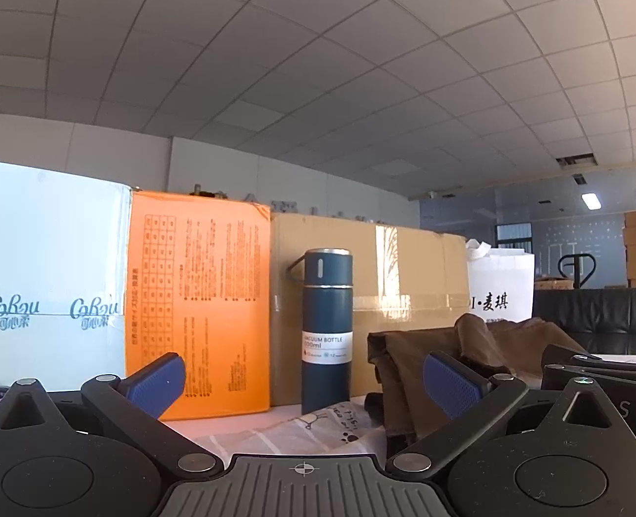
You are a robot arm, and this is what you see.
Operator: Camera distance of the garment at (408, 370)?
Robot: 0.35 metres
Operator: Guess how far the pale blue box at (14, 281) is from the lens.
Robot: 0.25 metres
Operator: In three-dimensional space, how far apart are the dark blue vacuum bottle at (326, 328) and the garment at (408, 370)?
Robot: 0.14 metres
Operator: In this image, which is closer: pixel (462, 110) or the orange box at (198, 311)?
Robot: the orange box at (198, 311)
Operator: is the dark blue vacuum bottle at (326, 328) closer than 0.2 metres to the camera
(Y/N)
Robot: N
